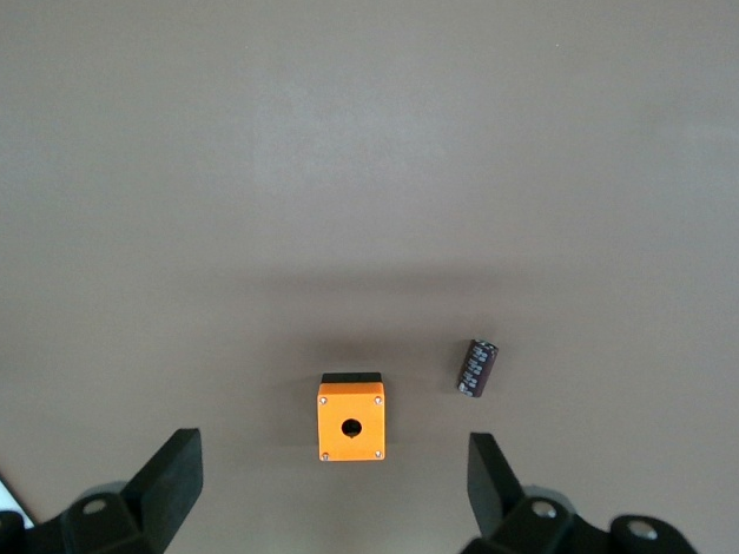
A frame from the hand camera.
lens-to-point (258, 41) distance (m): 0.477
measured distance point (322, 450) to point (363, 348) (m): 0.122
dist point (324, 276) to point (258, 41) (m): 0.259
